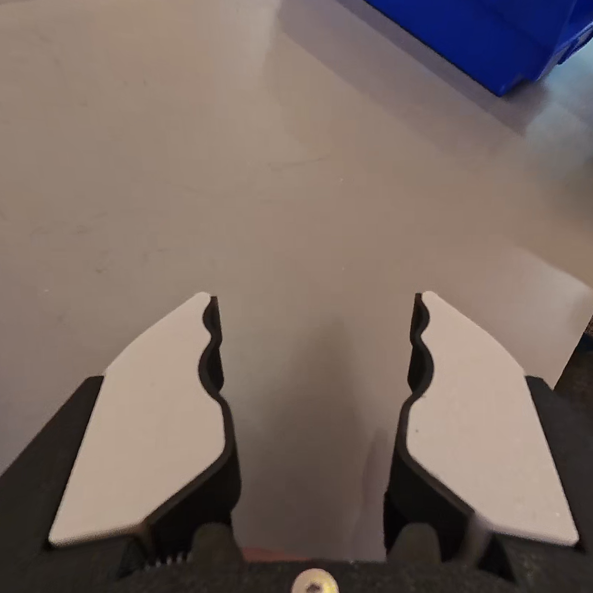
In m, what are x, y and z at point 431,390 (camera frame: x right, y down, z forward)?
(0.030, 0.021, 0.082)

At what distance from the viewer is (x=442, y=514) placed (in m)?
0.062

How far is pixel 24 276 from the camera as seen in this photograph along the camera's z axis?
189 millimetres

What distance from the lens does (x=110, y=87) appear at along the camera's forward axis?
0.871 feet

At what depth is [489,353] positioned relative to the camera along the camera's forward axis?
0.303ft

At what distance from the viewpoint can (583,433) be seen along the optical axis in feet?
0.229

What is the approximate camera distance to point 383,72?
34.2 cm

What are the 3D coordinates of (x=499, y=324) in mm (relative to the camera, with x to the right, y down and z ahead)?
(123, 18, 225)

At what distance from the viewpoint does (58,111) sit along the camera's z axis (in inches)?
9.68

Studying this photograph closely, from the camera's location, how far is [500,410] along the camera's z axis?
0.076 m

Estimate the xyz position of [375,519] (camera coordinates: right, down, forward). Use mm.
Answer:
(35, 96, 158)

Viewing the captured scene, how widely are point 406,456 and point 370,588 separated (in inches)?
0.99

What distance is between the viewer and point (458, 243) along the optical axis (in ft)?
0.831
